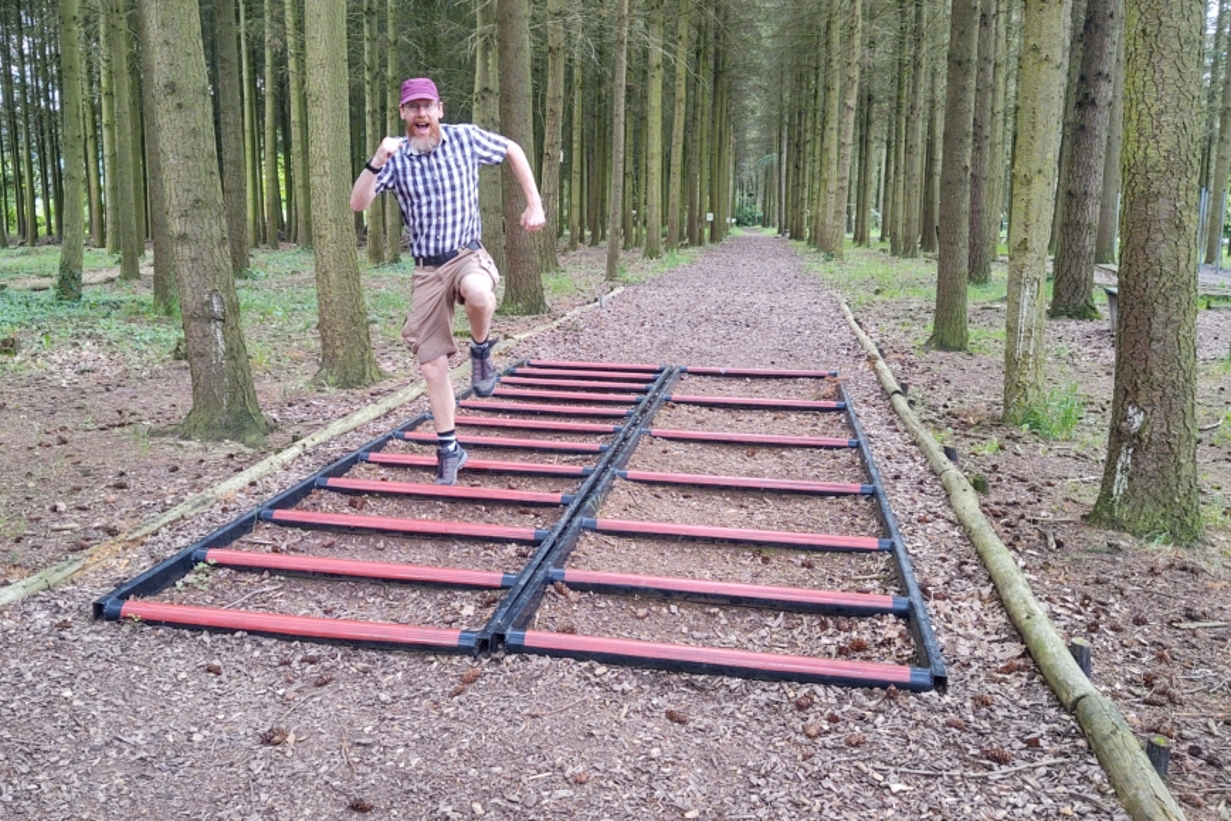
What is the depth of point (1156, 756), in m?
2.855
